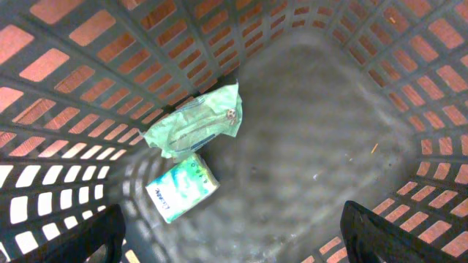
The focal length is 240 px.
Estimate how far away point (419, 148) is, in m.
0.27
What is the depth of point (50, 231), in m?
0.23
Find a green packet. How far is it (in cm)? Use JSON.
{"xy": [178, 190], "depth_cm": 27.7}
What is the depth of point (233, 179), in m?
0.30
